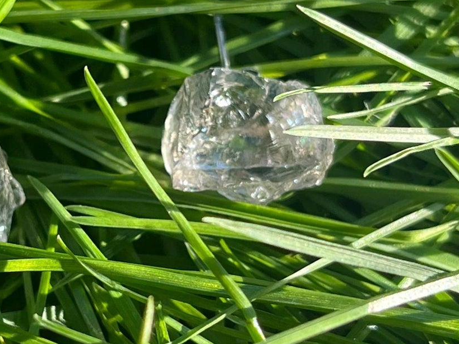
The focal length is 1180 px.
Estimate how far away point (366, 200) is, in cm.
7.7
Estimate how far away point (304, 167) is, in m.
0.075
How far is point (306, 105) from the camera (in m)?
0.074
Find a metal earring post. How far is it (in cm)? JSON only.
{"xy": [222, 42], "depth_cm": 7.8}
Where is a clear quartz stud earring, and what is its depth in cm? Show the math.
Position in the image: (242, 134)
Endpoints: (168, 111), (332, 160)
Apparent size = sqrt((332 - 168)^2 + (160 - 111)^2) = 171 px
Actual size ≈ 1.1 cm
Depth = focal length * actual size / apparent size = 1180 * 1.1 / 171 = 7.6 cm
